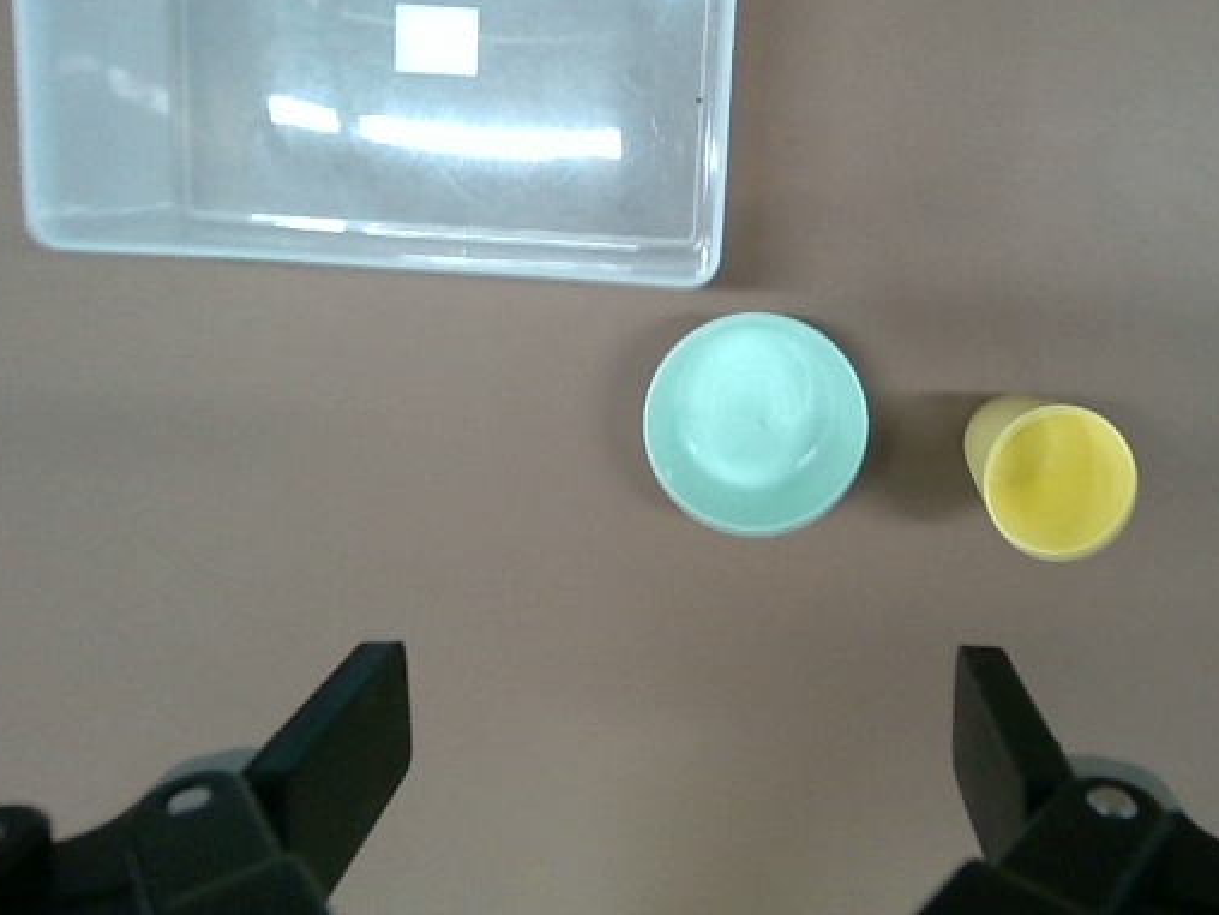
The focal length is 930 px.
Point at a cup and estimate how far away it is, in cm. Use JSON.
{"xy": [1059, 479], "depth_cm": 51.4}
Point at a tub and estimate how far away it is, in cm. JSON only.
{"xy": [541, 27], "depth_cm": 50.8}
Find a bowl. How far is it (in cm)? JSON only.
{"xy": [757, 423], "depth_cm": 54.3}
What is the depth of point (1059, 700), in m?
0.567
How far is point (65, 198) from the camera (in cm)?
44.2
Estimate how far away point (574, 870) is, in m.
0.582
